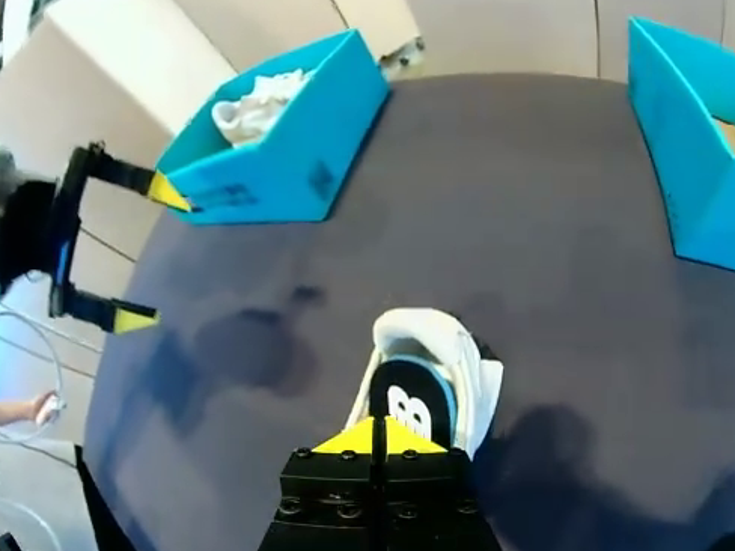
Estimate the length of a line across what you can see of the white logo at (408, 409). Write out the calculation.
Actual size ≈ 3.2 cm
Opposite edges: (387, 395), (432, 426)
Size in pixels = sqrt((432 - 387)^2 + (426 - 395)^2) = 55 px
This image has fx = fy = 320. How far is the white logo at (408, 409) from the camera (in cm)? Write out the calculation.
Distance = focal length * actual size / size in pixels = 320 * 3.2 / 55 = 18.6 cm
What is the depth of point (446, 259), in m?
0.306
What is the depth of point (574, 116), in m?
0.313
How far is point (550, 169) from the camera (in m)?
0.299
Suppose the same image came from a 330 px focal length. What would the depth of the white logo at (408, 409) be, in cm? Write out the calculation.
Distance = focal length * actual size / size in pixels = 330 * 3.2 / 55 = 19.2 cm
